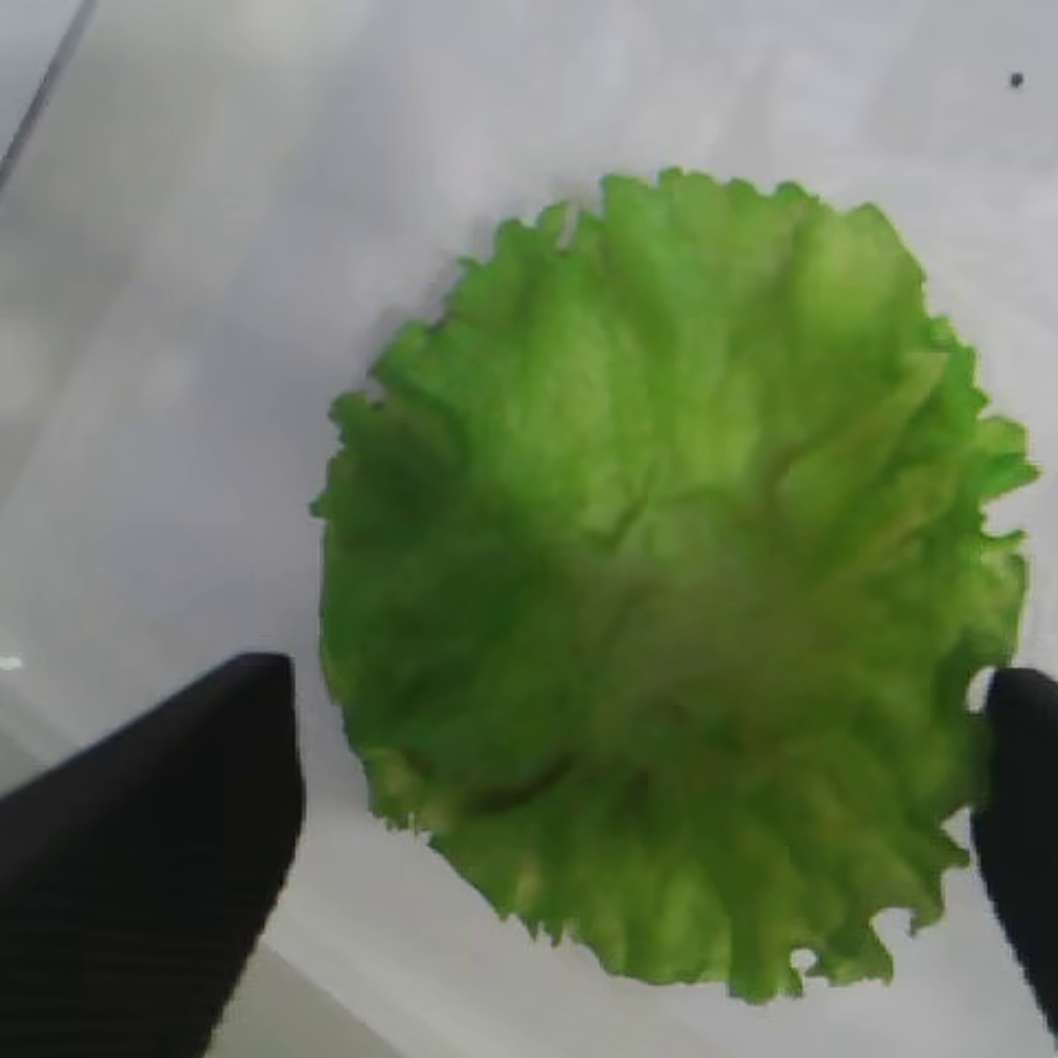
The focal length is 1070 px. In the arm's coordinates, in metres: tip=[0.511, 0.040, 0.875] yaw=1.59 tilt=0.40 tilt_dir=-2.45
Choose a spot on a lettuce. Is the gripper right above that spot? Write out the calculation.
Lettuce: at (671, 589)
Where the gripper would land: (713, 648)
Gap right in the image: about -0.006 m
Gap up in the image: about 0.008 m
Image right, in the arm's axes = (cos(yaw), sin(yaw)) = (cos(1.59), sin(1.59)) = (-0.019, 1.000)
Image up, in the arm's axes = (-sin(yaw), cos(yaw)) = (-1.000, -0.019)
Move = gap right * image right + gap up * image up = -0.006 * (-0.019, 1.000) + 0.008 * (-1.000, -0.019) = (-0.008, -0.006) m
Target = tip + move = (0.511, 0.040) + (-0.008, -0.006) = (0.503, 0.034) m
Length of the move = sqrt((-0.008)^2 + (-0.006)^2) = 0.010 m
Lined up (within 0.02 m)? 0.010 < 0.02, so yes
